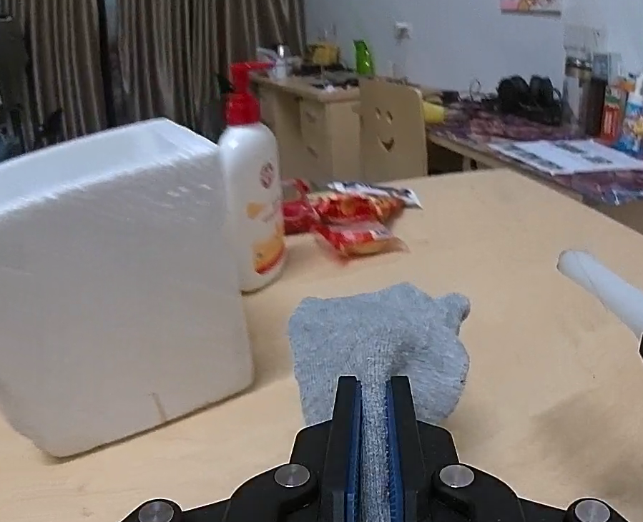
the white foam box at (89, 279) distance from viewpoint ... 200 mm.
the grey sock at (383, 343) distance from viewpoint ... 138 mm.
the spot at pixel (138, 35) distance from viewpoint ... 2881 mm.
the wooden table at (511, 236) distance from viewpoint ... 472 mm.
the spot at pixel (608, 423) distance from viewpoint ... 226 mm.
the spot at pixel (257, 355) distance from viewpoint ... 318 mm.
